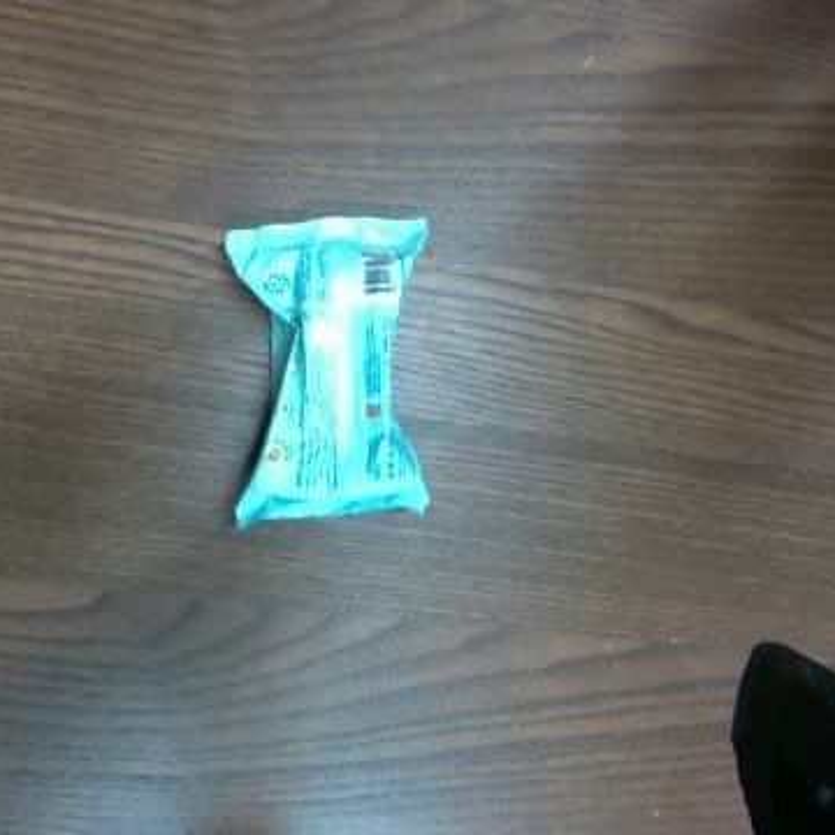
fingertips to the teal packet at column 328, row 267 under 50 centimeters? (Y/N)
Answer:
Y.
